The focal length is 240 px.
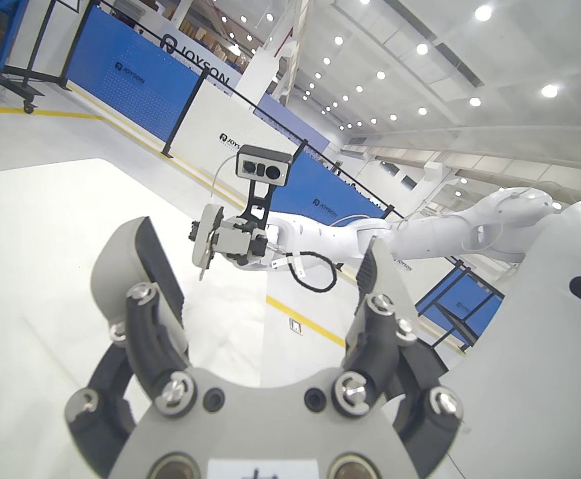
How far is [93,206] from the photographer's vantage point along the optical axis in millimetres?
456

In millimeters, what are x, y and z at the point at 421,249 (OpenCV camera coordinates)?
(251, 18, 480)

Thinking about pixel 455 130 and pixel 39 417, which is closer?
pixel 39 417

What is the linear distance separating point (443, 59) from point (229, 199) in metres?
3.977

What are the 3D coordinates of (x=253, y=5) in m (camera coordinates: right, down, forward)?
(-0.763, -4.938, 4.679)

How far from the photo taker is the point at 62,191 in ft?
1.392

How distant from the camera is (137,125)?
2613 millimetres

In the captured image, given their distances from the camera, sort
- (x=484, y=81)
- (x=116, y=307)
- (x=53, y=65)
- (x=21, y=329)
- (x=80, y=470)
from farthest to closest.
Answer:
(x=484, y=81) > (x=53, y=65) > (x=21, y=329) > (x=80, y=470) > (x=116, y=307)

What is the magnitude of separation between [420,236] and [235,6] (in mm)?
6884

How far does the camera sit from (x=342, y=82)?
5.615 metres

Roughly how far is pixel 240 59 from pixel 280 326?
6243mm

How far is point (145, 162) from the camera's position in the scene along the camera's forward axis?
227.1cm

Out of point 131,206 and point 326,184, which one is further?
point 326,184

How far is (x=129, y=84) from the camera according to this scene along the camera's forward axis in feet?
7.947

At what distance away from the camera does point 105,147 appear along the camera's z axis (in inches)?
76.95

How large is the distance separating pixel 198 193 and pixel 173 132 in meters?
0.839

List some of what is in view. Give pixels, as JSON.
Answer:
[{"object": "thin key", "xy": [202, 273]}]

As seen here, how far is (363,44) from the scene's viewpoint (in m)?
4.335
